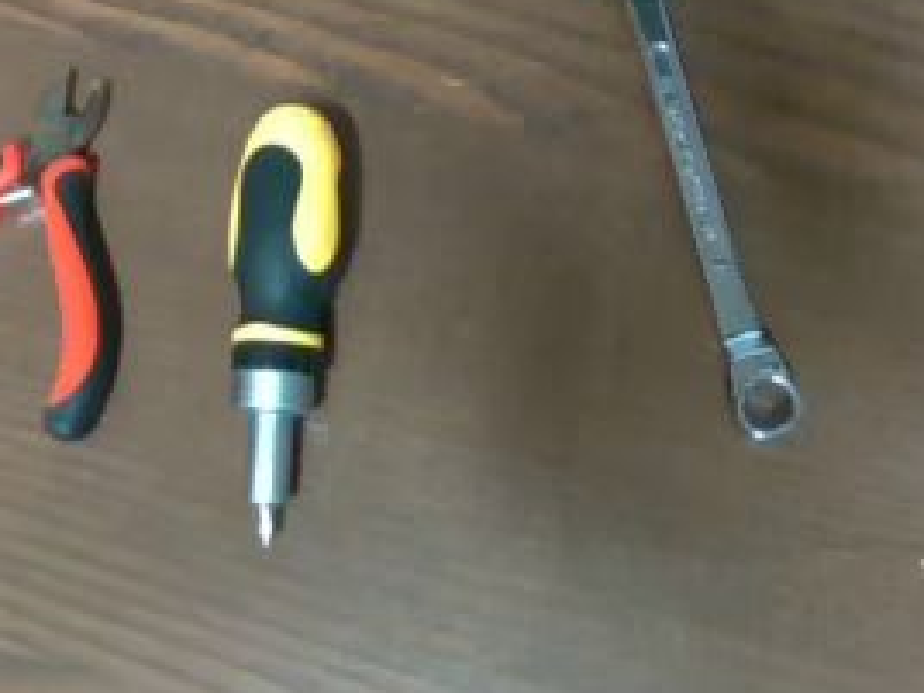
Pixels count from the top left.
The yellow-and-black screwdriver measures 1 in across.
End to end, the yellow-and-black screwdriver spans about 4 in.
